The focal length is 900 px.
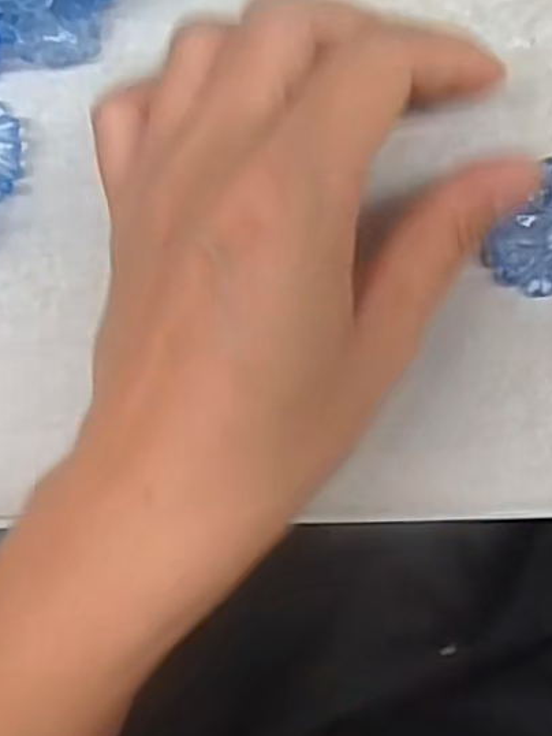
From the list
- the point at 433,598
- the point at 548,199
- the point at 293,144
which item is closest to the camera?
the point at 293,144

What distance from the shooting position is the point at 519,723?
298 millimetres

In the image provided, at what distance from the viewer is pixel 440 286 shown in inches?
7.29

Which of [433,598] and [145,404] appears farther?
[433,598]

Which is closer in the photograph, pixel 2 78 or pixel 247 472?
pixel 247 472

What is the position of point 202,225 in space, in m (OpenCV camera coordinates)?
(-0.013, -0.026, 0.164)

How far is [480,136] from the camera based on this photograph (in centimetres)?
21.4

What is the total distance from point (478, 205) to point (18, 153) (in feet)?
0.394

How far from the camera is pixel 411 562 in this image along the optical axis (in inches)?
13.10

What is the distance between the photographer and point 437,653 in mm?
312

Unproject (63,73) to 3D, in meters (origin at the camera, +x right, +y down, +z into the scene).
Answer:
(-0.055, -0.076, 0.226)

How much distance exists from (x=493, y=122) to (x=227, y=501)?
0.114 m

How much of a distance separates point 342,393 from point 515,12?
0.109 meters

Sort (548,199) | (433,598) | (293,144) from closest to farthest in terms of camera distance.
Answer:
(293,144)
(548,199)
(433,598)

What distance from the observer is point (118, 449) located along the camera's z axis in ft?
0.583

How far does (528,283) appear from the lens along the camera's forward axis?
0.706ft

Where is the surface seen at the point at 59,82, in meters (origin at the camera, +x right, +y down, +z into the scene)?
(-0.056, -0.074, 0.228)

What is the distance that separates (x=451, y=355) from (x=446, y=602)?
0.443 feet

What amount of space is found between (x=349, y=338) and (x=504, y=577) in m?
0.186

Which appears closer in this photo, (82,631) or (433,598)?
(82,631)

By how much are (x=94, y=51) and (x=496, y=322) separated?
0.123m

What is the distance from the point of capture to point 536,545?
1.079ft

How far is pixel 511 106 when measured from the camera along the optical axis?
214mm
